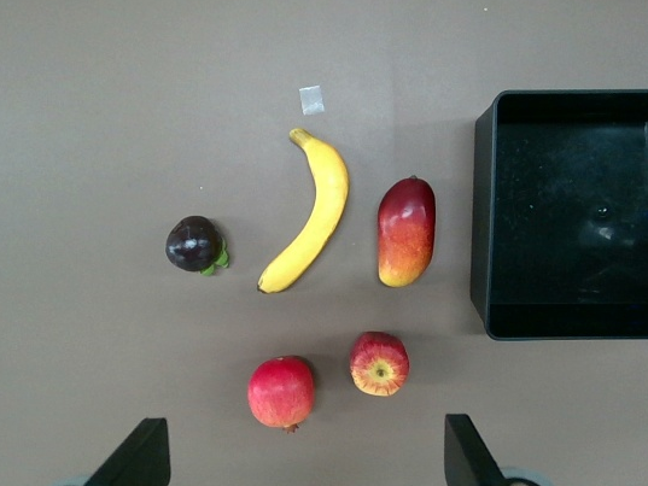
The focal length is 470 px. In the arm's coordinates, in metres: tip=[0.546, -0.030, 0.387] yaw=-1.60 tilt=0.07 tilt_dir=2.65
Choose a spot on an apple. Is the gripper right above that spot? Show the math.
Apple: at (379, 364)
Spot straight below the gripper: (341, 251)
Offset right in the image ~ 0.040 m
Offset up in the image ~ -0.118 m
Image right, in the arm's axes = (cos(yaw), sin(yaw)) = (cos(-1.60), sin(-1.60)) = (-0.029, -1.000)
Image up, in the arm's axes = (-sin(yaw), cos(yaw)) = (1.000, -0.029)
Move = offset right * image right + offset up * image up = 0.040 * (-0.029, -1.000) + (-0.118) * (1.000, -0.029) = (-0.119, -0.037) m
New position = tip + move = (0.546, -0.030) + (-0.119, -0.037) = (0.427, -0.067) m
Length of the move = sqrt((-0.119)**2 + (-0.037)**2) = 0.125 m
Lined up (within 0.02 m)? 0.125 >= 0.02, so no
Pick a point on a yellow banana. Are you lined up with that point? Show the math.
Yellow banana: at (291, 263)
Spot straight below the gripper: (341, 251)
Offset right in the image ~ -0.056 m
Offset up in the image ~ -0.008 m
Image right, in the arm's axes = (cos(yaw), sin(yaw)) = (cos(-1.60), sin(-1.60)) = (-0.029, -1.000)
Image up, in the arm's axes = (-sin(yaw), cos(yaw)) = (1.000, -0.029)
Move = offset right * image right + offset up * image up = -0.056 * (-0.029, -1.000) + (-0.008) * (1.000, -0.029) = (-0.006, 0.056) m
New position = tip + move = (0.546, -0.030) + (-0.006, 0.056) = (0.540, 0.026) m
Length of the move = sqrt((-0.006)**2 + 0.056**2) = 0.056 m
Lined up (within 0.02 m)? 0.056 >= 0.02, so no
